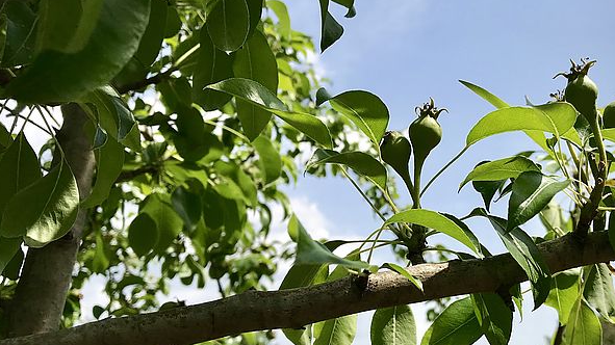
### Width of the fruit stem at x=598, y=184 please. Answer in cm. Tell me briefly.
Looks like 0.4 centimeters.

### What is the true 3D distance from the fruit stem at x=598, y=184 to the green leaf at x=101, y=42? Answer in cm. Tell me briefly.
Looks like 22.7 centimeters.

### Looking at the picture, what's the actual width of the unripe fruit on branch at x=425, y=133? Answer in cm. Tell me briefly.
Maybe 1.5 centimeters.

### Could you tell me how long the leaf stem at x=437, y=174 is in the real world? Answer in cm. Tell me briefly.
around 3.6 centimeters

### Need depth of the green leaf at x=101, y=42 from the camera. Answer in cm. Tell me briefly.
About 30.1 centimeters from the camera.

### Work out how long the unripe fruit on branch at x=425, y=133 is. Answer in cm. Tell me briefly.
I'd say 3.4 centimeters.

